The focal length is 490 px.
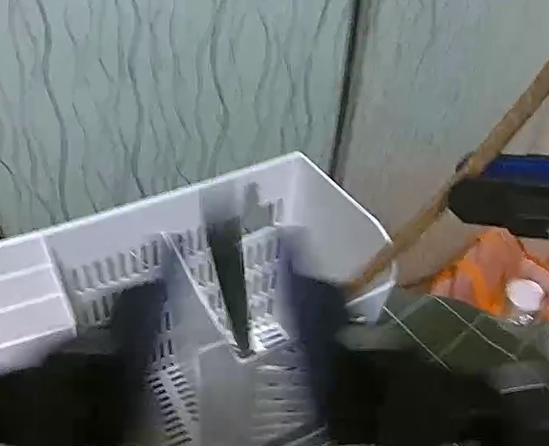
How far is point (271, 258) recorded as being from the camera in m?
0.29

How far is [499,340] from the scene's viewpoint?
38.8cm

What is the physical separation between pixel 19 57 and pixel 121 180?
193 mm

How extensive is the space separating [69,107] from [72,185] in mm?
104

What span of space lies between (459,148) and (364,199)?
0.575ft

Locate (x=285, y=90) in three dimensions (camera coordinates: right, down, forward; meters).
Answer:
(0.013, -0.153, 0.548)

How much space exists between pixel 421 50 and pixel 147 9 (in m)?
0.34

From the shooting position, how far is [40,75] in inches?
17.08

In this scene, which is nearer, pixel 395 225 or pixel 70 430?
pixel 70 430

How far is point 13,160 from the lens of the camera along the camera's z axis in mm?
485

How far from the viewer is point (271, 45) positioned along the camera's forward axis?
19.81 inches

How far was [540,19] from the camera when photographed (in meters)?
0.61

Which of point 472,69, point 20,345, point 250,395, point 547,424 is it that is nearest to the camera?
point 547,424

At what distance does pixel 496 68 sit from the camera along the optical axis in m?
0.63

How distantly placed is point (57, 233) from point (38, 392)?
132 millimetres

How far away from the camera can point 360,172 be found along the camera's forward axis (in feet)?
2.17

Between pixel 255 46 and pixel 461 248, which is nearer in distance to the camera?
pixel 255 46

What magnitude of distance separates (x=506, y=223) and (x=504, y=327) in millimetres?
296

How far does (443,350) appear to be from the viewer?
38.5cm

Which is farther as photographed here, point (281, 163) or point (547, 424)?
point (281, 163)

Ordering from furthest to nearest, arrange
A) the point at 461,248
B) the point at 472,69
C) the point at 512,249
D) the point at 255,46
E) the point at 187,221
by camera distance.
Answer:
the point at 461,248, the point at 512,249, the point at 472,69, the point at 255,46, the point at 187,221

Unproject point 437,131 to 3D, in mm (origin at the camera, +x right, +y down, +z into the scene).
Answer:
(237, -124, 666)

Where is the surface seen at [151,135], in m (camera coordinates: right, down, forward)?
(-0.139, -0.097, 0.527)
